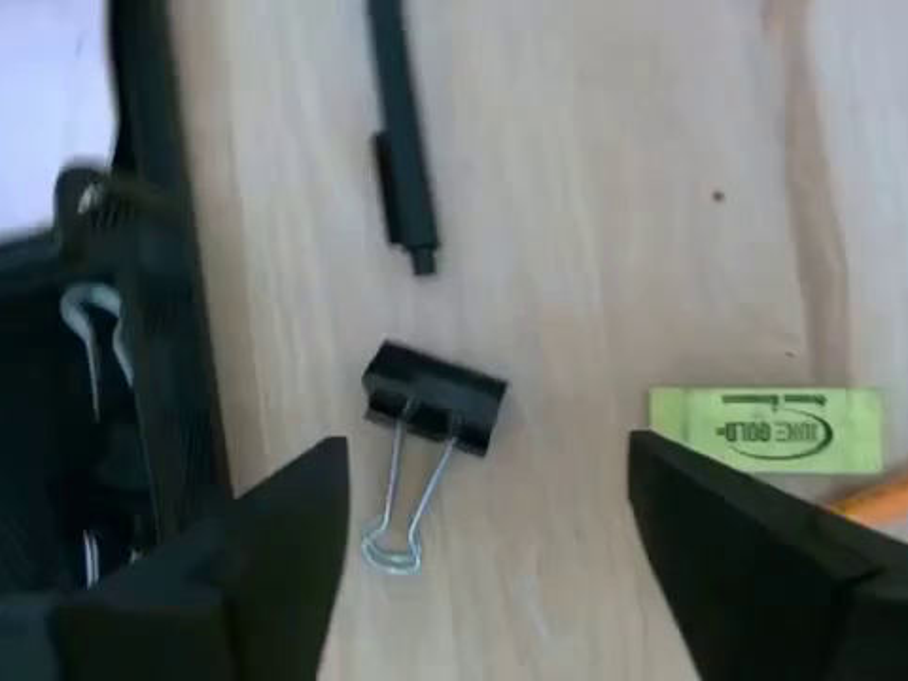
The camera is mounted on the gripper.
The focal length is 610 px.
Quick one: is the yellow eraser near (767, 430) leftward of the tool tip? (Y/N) N
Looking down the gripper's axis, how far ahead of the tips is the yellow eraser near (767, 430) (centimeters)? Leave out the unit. 2.6
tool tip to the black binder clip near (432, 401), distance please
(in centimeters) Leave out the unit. 3.8
